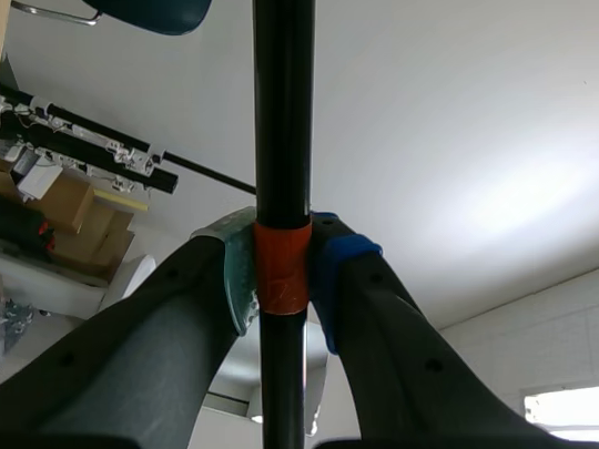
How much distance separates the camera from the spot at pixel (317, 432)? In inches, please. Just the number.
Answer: 84.2
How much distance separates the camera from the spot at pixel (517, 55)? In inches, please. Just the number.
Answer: 40.3
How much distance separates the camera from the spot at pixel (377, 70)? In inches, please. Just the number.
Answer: 46.0
